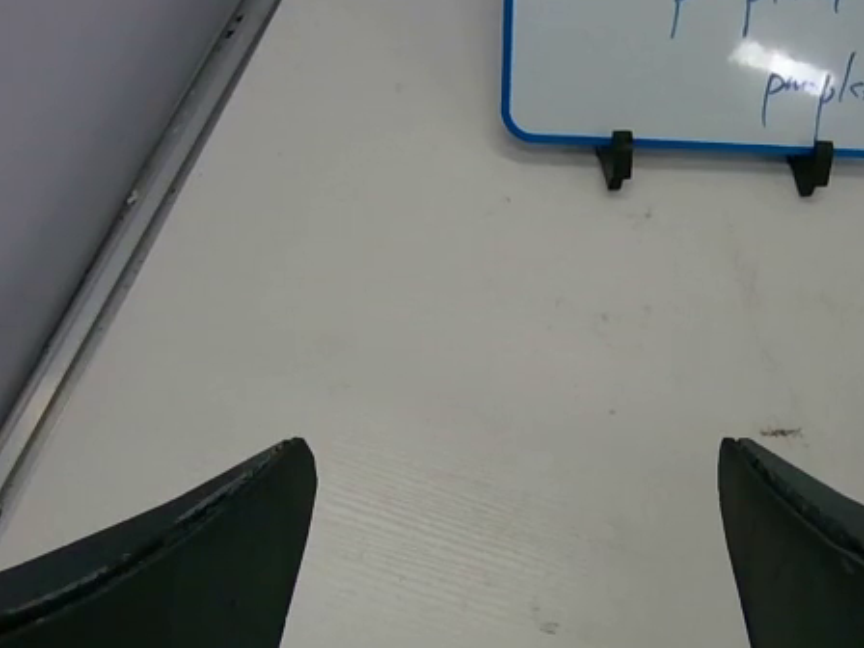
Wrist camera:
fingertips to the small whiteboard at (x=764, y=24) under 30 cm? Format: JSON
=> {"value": false}
